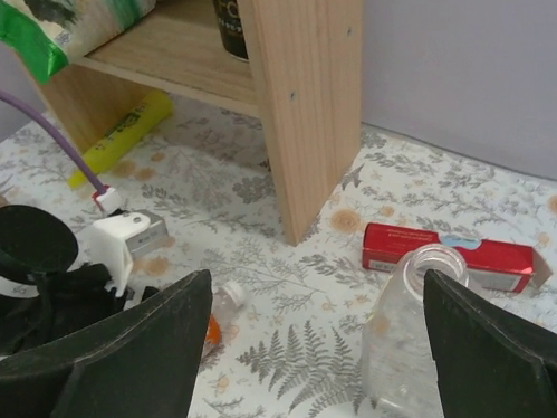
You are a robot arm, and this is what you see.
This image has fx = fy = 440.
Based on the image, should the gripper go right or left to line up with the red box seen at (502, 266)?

right

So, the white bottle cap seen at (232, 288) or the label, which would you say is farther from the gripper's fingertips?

the white bottle cap

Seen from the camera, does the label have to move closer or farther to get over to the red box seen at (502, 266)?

farther

